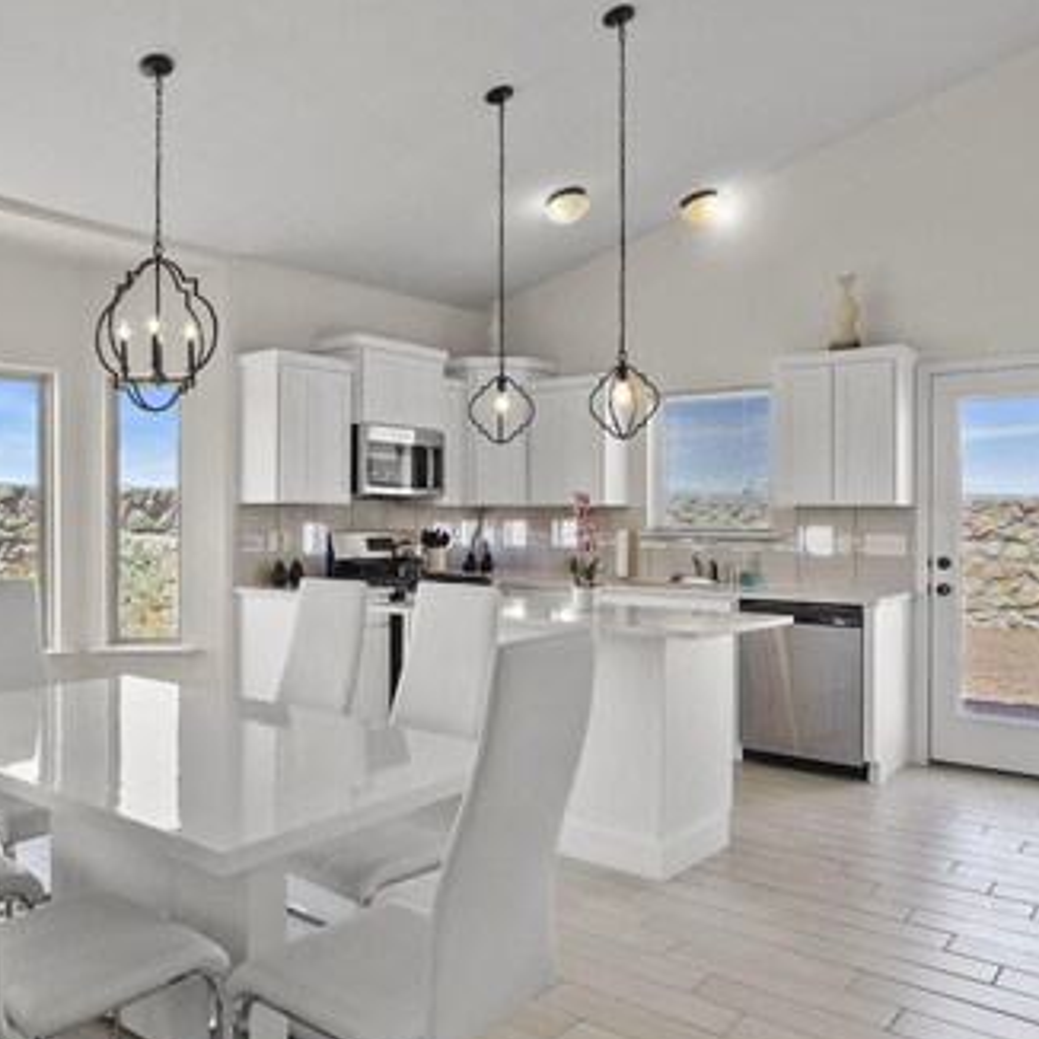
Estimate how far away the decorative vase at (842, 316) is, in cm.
538.3
